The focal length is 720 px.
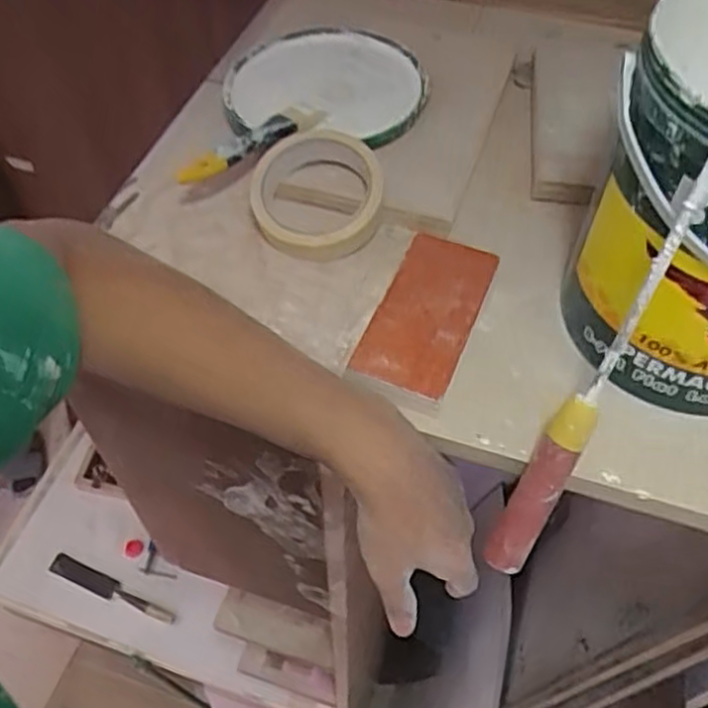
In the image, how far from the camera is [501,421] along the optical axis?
1.498ft

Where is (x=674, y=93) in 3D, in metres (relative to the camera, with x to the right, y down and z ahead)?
(0.146, -0.118, 0.326)

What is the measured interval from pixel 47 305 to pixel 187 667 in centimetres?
130.0

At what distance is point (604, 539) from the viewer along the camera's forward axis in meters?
1.384

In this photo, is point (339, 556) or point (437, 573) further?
point (339, 556)

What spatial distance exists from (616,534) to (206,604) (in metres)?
0.838

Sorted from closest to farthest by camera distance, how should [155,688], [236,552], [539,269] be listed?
[539,269], [236,552], [155,688]

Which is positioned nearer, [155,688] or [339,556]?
[339,556]

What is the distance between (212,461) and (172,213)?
0.196 meters

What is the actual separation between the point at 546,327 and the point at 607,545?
40.71 inches

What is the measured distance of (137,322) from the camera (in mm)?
418

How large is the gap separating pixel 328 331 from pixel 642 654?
0.737 metres

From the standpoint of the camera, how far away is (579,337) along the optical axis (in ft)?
1.560

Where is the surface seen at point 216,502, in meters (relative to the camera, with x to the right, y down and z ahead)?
(-0.123, 0.133, 0.646)

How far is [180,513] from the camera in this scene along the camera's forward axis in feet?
2.267

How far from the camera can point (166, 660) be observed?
1486 mm

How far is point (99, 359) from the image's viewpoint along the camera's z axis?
0.438 m

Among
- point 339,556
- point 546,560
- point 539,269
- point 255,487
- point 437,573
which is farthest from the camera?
point 546,560

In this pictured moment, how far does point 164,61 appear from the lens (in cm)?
96.9

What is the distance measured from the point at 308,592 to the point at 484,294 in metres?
0.449

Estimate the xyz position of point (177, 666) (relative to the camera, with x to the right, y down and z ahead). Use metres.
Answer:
(-0.365, 0.646, 1.484)

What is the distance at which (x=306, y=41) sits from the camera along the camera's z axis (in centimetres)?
57.1

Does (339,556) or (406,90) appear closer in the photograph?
(406,90)
